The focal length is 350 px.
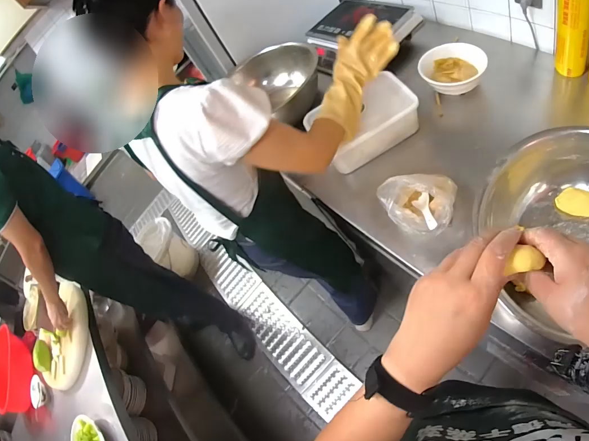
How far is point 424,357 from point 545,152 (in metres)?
0.490

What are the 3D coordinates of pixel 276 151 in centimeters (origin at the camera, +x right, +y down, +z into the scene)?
(-3.3, -11.8, 59.7)

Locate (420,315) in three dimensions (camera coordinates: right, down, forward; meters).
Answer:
(0.098, 0.079, 0.263)

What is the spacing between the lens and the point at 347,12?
3.437ft

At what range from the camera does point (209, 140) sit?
0.539 metres

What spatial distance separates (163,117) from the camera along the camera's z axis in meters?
0.541

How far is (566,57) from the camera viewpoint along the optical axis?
0.617 meters

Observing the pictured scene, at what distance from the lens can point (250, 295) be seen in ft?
5.901

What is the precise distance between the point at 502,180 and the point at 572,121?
0.508 meters

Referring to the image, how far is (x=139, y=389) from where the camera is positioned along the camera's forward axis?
1.218 meters

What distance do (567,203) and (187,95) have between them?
0.731 meters

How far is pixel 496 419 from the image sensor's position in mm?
296

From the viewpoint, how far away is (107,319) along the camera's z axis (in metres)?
1.577

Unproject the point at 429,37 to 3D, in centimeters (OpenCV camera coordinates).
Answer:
(41.7, -60.6, 97.1)

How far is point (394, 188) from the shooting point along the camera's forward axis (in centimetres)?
65.0

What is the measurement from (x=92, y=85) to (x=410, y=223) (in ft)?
2.218
